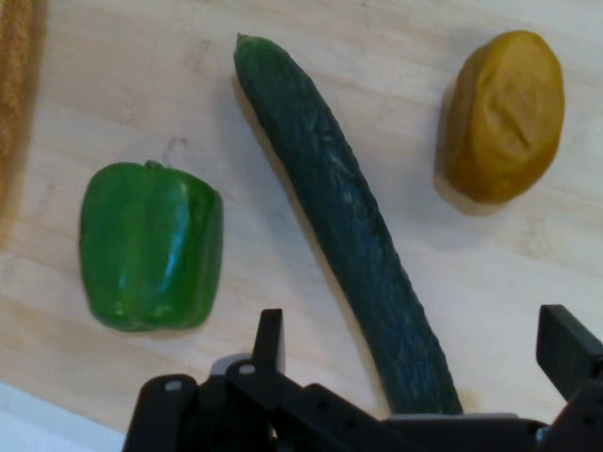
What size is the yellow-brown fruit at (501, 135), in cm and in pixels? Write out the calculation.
Actual size: about 8.7 cm
Edge pixels: (490, 203), (520, 31)
Size in pixels = sqrt((520 - 490)^2 + (203 - 31)^2) = 175 px
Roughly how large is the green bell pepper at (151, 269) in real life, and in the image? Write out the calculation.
Actual size: about 8.6 cm
Edge pixels: (151, 162), (151, 330)
Size in pixels = 330 - 162 = 168 px
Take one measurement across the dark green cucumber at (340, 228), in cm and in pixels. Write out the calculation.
Actual size: about 3.6 cm
Edge pixels: (318, 239), (378, 211)
Size in pixels = sqrt((378 - 318)^2 + (239 - 211)^2) = 66 px
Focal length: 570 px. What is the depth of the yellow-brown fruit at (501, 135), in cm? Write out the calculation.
Distance = focal length * actual size / size in pixels = 570 * 8.7 / 175 = 28.3 cm
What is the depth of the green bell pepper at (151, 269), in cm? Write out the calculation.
Distance = focal length * actual size / size in pixels = 570 * 8.6 / 168 = 29.2 cm
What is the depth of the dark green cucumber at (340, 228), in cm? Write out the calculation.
Distance = focal length * actual size / size in pixels = 570 * 3.6 / 66 = 31.1 cm
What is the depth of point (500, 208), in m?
0.333
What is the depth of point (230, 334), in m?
0.332
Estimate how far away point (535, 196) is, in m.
0.332
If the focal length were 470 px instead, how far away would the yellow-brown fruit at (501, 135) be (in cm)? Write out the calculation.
Distance = focal length * actual size / size in pixels = 470 * 8.7 / 175 = 23.4 cm
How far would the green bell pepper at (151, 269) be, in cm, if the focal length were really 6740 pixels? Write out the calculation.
Distance = focal length * actual size / size in pixels = 6740 * 8.6 / 168 = 345.0 cm
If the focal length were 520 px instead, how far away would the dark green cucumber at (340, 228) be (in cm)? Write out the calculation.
Distance = focal length * actual size / size in pixels = 520 * 3.6 / 66 = 28.4 cm
